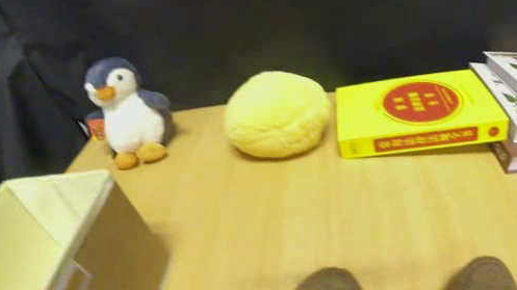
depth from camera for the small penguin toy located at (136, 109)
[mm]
~600 millimeters

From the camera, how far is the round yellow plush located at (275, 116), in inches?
~19.0 inches

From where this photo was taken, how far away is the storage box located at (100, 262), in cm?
~29.8 centimeters

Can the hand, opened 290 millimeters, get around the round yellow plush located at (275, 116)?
Yes

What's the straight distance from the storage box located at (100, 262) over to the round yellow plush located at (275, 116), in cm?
~32.9 centimeters

